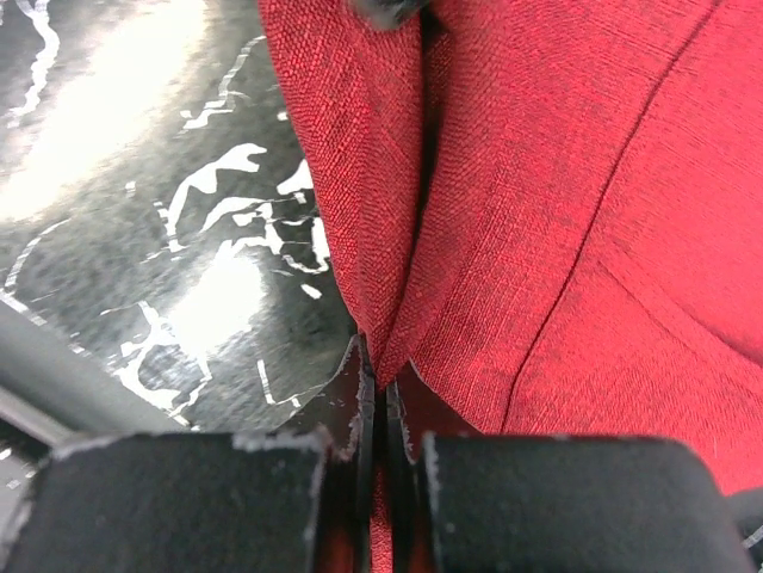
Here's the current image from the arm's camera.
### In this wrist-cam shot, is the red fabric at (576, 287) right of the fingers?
yes

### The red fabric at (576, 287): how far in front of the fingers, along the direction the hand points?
The red fabric at (576, 287): 1.9 cm.

